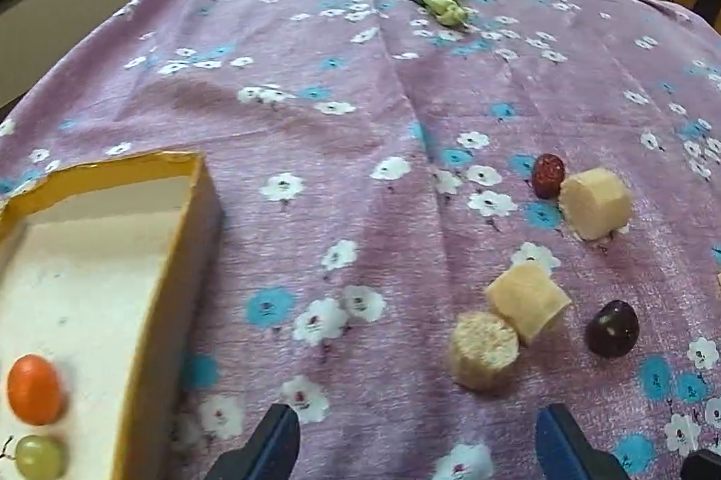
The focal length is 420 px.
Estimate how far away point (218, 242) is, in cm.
21.5
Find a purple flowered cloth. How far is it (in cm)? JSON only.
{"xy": [370, 144], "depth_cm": 24.8}
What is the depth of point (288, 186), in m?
0.236
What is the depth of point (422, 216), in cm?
21.6
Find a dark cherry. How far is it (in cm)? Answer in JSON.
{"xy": [611, 334], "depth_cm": 18.1}
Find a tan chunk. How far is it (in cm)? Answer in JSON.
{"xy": [523, 296], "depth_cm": 18.0}
